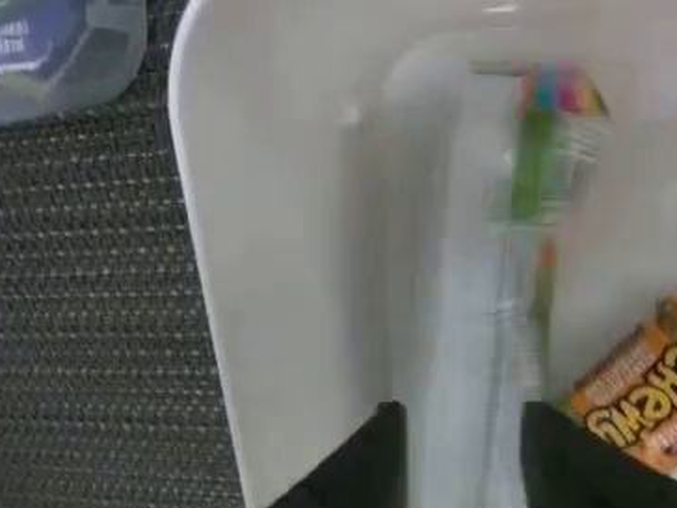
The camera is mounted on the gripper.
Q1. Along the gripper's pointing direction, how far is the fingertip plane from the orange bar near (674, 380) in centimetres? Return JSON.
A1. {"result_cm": 3.8}

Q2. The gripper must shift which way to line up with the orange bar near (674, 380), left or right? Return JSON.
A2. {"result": "right"}

